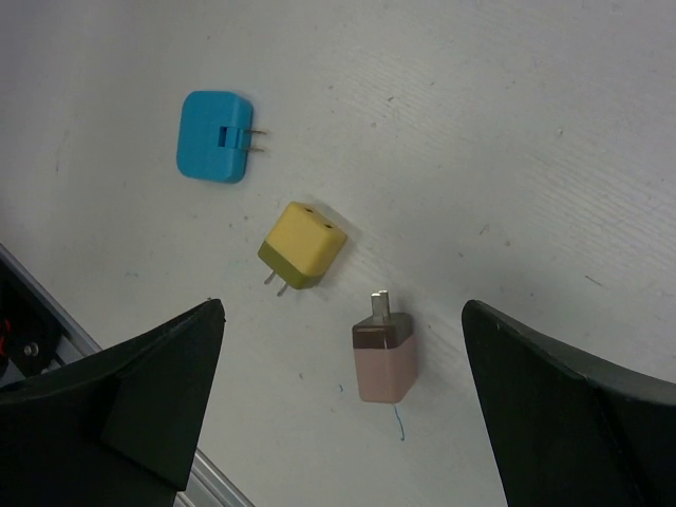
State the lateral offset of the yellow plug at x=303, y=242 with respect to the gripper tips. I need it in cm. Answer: left: 2.6
